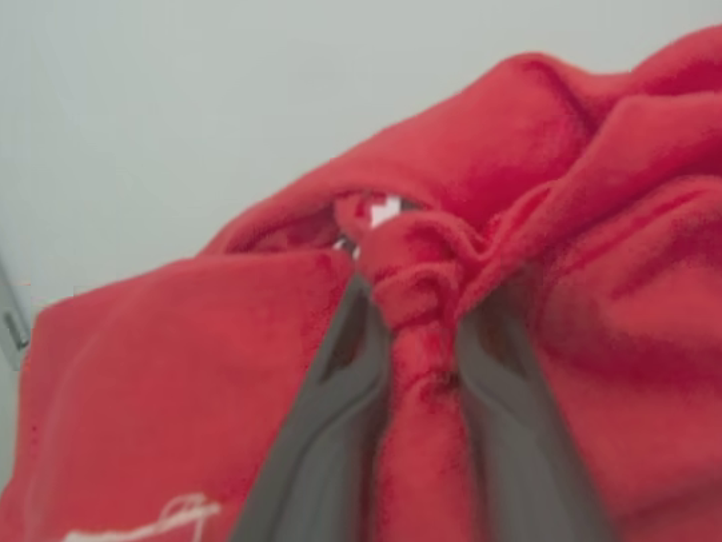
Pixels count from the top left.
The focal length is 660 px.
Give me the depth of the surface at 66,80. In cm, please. I'd estimate 53.8 centimeters.
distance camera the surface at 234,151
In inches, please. The surface at 234,151 sits about 20.7 inches away.
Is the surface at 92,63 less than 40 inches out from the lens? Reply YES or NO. YES
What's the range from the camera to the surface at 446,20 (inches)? 17.1 inches.
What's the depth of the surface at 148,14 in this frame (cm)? Maybe 49.4 centimeters.
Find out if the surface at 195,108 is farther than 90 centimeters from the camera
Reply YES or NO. NO
